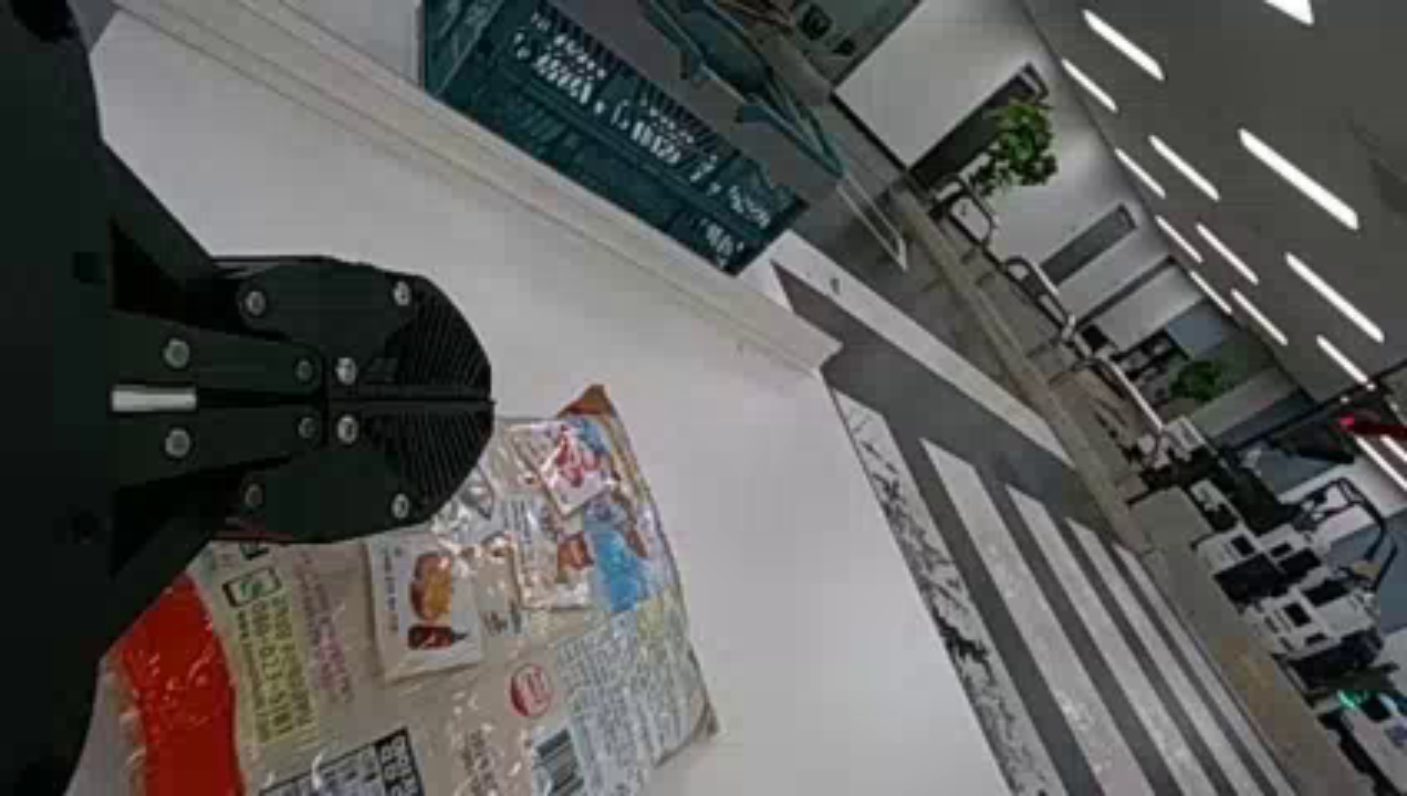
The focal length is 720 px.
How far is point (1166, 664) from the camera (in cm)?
425.2
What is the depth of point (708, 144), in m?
0.552
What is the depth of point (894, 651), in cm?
51.1
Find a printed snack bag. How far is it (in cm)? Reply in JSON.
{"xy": [452, 655], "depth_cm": 20.8}
